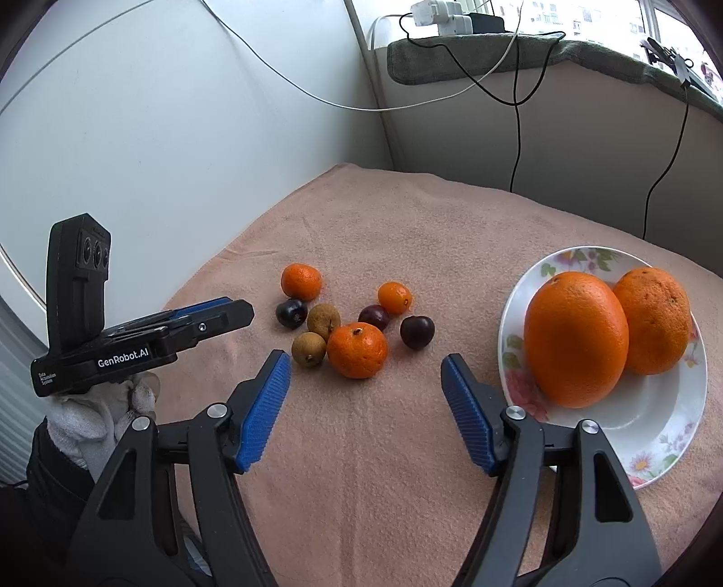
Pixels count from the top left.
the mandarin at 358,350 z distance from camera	6.8 inches.
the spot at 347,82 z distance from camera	15.5 inches.
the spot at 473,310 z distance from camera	7.9 inches.
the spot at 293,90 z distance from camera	13.0 inches.
